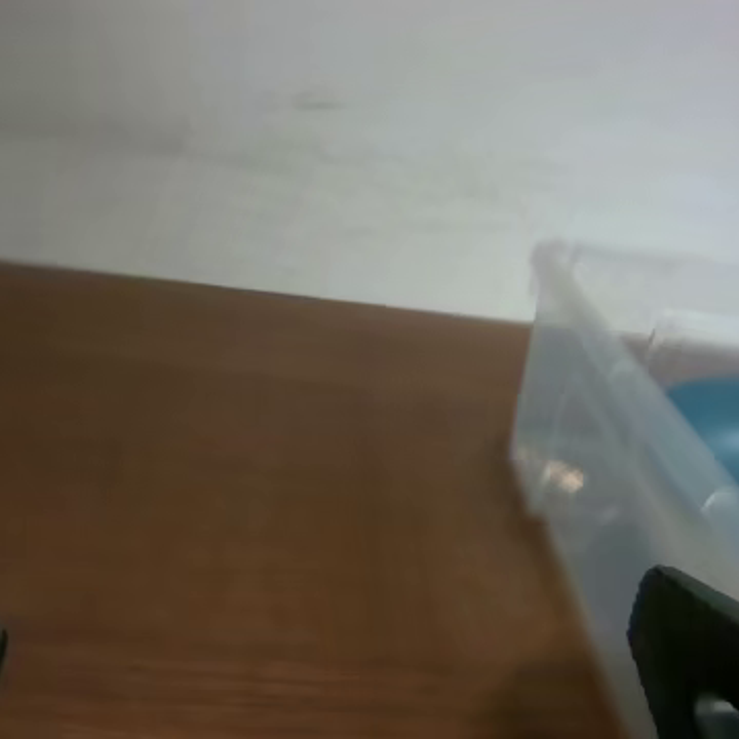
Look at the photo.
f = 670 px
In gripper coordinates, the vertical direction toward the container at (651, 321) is down.
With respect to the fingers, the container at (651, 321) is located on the right.
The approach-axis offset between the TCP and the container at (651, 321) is 31.1 centimetres.
